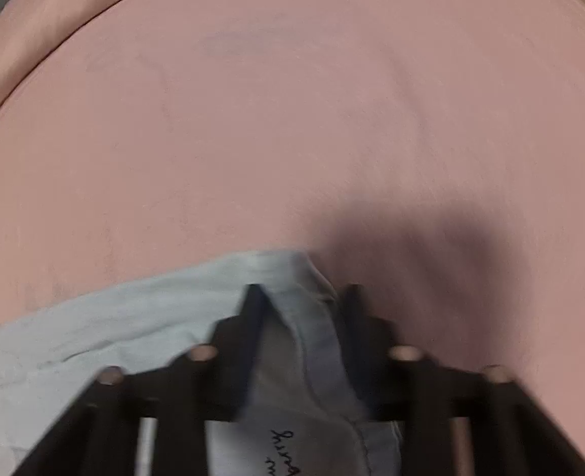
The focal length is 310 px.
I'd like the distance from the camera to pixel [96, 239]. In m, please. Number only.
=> 0.160
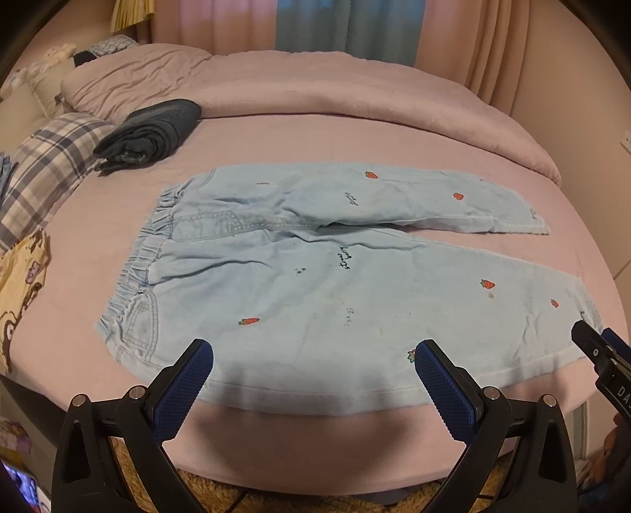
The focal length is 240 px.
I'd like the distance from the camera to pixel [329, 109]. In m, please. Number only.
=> 0.506
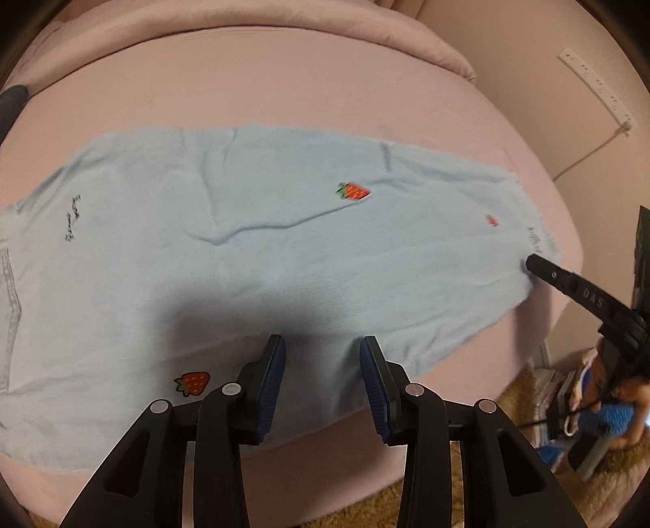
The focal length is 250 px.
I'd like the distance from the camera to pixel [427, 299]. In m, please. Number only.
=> 0.135
